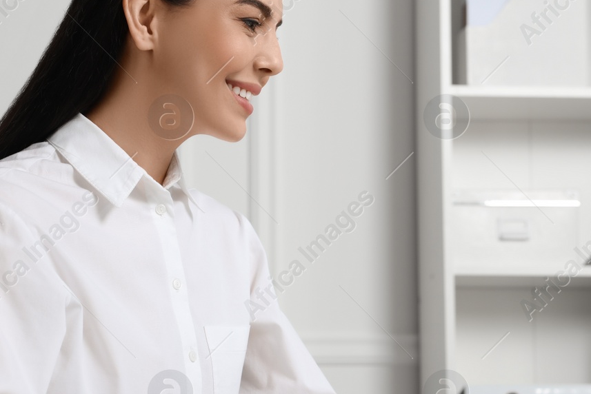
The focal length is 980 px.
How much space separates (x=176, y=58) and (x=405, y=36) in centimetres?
131

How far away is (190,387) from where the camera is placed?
1224 millimetres

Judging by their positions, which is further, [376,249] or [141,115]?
[376,249]

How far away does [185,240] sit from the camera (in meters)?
1.38

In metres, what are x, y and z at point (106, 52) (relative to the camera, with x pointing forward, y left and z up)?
(1.38, 0.26, 0.20)

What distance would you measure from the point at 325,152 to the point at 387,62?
0.94ft

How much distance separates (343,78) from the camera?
2535mm

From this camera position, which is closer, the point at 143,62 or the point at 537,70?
the point at 143,62

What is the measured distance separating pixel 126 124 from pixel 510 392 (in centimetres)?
113

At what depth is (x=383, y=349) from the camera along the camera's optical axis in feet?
7.97

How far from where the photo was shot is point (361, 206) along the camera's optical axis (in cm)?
249

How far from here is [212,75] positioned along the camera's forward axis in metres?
1.35

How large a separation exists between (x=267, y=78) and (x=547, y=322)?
1.34 meters

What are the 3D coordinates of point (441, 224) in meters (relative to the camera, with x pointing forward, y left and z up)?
(2.26, -0.33, -0.06)

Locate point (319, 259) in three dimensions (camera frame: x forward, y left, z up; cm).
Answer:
(246, -6, -16)

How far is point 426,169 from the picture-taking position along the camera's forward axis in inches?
94.9

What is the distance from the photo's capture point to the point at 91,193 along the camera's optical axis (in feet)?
4.12

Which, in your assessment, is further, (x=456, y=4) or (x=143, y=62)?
(x=456, y=4)

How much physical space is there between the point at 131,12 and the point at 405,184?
127 cm

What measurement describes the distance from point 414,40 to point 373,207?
449mm

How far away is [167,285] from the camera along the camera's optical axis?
1.26 m
